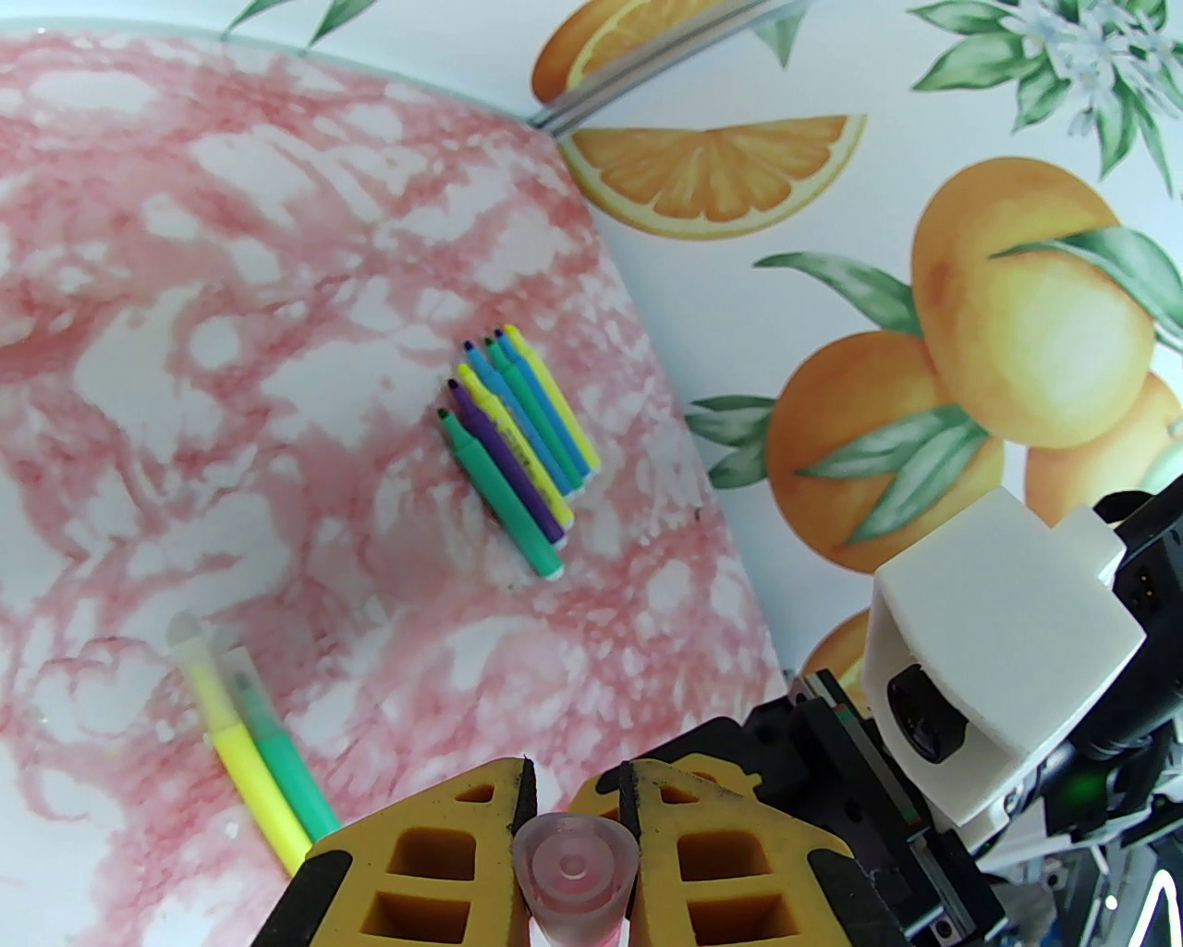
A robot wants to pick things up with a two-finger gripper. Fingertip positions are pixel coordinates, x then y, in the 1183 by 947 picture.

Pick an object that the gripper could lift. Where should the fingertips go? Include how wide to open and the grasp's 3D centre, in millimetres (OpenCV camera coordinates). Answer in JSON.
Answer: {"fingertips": [[203, 782], [302, 728]], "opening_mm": 52, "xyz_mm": [-122, 106, 196]}

